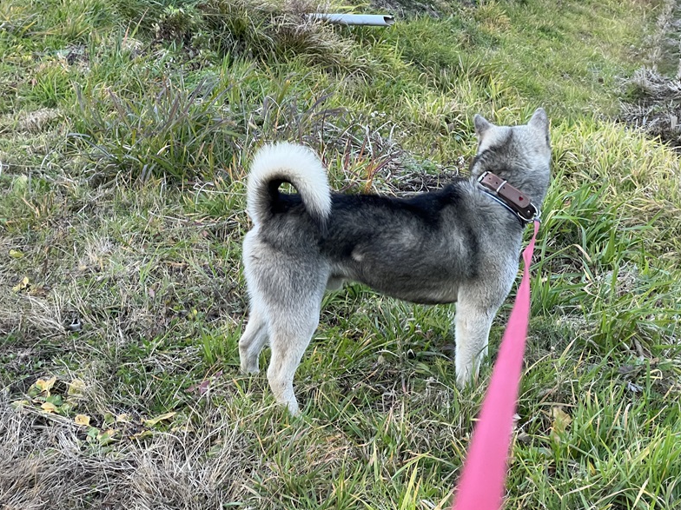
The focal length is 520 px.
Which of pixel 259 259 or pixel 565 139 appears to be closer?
pixel 259 259

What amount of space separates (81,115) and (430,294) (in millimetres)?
3153

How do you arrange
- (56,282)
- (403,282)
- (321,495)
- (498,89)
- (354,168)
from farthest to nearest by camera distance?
(498,89) > (354,168) > (56,282) > (403,282) > (321,495)

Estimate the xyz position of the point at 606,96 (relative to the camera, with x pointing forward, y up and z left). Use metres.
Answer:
(8.01, 2.49, -4.17)

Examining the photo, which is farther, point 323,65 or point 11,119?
point 323,65

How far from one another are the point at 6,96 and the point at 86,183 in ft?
5.04

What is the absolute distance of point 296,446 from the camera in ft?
7.33

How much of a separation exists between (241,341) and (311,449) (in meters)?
0.69

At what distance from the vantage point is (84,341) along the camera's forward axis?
276cm

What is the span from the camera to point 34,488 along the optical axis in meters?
2.03

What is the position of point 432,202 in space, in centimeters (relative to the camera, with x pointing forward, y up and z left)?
(266, 27, -47)

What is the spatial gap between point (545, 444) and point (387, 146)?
2825mm

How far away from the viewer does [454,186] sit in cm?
276

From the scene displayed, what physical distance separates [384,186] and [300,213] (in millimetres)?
1707

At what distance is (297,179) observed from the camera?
2194mm

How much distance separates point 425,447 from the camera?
2337 millimetres

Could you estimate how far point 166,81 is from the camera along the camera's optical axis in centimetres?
431

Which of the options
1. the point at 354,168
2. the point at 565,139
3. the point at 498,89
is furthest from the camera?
the point at 498,89

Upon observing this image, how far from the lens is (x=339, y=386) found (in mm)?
2693

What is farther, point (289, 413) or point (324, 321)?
point (324, 321)

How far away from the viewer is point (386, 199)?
2.57 m

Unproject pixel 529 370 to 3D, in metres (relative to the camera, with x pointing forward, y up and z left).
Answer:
(2.61, -0.58, -0.96)

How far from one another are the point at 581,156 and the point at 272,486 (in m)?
3.89
